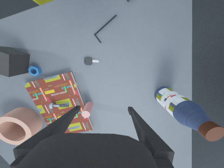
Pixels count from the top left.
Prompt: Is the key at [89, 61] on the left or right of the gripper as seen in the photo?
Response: For the key at [89, 61], it's left.

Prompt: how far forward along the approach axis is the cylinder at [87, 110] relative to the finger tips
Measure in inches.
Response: 4.1 inches along the approach axis.

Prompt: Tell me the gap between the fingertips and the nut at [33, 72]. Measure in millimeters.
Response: Distance is 256 millimeters.

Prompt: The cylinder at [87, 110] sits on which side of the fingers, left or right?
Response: Should be left.

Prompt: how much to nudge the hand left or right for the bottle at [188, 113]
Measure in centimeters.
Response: Looks like 16.0 centimeters to the right.

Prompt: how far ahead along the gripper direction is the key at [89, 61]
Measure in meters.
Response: About 0.133 meters.

